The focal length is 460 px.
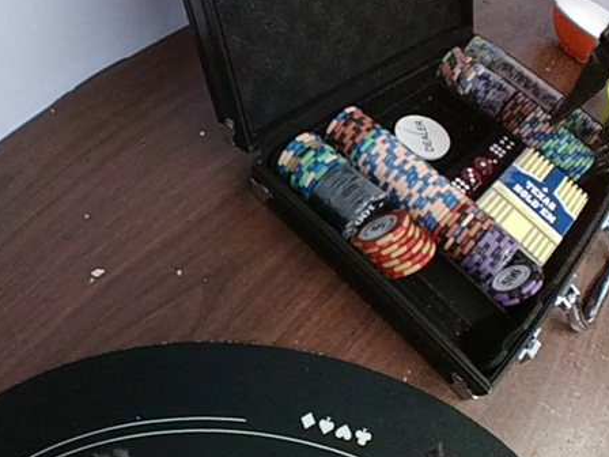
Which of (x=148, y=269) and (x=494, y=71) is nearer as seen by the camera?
(x=148, y=269)

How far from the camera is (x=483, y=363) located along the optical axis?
0.236 m

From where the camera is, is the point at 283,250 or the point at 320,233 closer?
the point at 320,233

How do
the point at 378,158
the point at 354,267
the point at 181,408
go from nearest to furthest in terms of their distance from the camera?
the point at 181,408 → the point at 354,267 → the point at 378,158

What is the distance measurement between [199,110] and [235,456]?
0.875ft

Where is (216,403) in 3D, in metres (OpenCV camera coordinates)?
(-0.048, 0.097, 0.238)

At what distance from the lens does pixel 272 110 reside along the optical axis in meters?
0.301

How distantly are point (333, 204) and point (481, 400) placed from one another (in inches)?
6.02

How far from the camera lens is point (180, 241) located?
295 mm

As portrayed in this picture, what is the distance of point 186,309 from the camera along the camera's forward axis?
269 mm

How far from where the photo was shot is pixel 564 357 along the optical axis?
0.275 m

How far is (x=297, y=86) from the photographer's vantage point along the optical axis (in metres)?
0.307

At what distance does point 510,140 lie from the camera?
0.353 meters

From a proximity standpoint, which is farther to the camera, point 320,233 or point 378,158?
point 378,158

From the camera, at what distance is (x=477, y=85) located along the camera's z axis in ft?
1.184

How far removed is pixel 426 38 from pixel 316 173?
20.7cm

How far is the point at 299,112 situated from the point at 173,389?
0.199 metres

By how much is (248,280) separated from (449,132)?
212mm

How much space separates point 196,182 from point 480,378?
0.229 m

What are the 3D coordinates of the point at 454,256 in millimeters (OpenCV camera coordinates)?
(95, 17, 278)

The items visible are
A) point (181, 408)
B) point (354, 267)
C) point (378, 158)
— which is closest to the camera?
point (181, 408)

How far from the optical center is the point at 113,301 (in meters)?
0.266

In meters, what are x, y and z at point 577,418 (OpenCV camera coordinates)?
(0.185, 0.123, 0.252)
